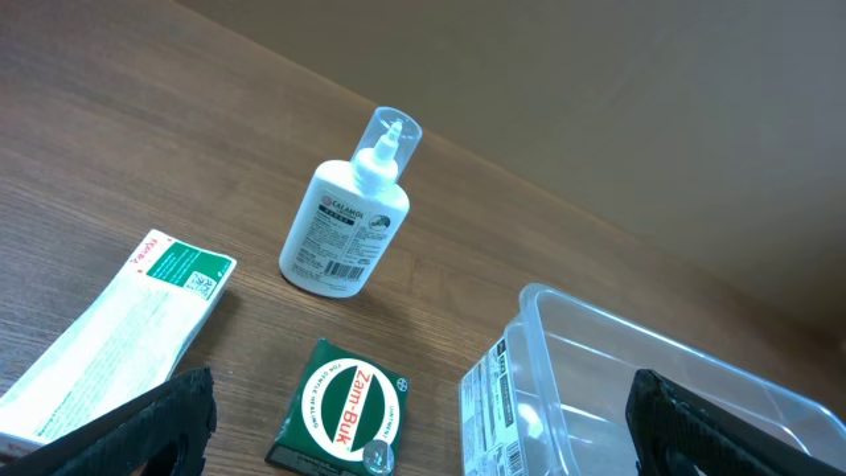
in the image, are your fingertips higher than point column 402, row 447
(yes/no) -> Yes.
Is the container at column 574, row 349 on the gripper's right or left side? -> Right.
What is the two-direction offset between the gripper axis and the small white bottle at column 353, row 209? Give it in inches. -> Left 1.7 inches; down 1.0 inches.
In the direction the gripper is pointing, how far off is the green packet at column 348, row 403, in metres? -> About 0.098 metres.
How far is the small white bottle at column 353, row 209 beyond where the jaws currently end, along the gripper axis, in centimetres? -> About 17.0 centimetres.
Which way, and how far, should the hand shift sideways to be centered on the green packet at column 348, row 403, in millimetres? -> Left 41 millimetres.
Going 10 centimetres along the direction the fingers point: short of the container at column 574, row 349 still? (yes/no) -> Yes.
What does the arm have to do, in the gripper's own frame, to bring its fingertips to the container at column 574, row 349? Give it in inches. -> Right 4.0 inches; down 5.0 inches; forward 6.3 inches.
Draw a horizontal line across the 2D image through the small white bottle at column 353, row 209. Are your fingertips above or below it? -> Below.
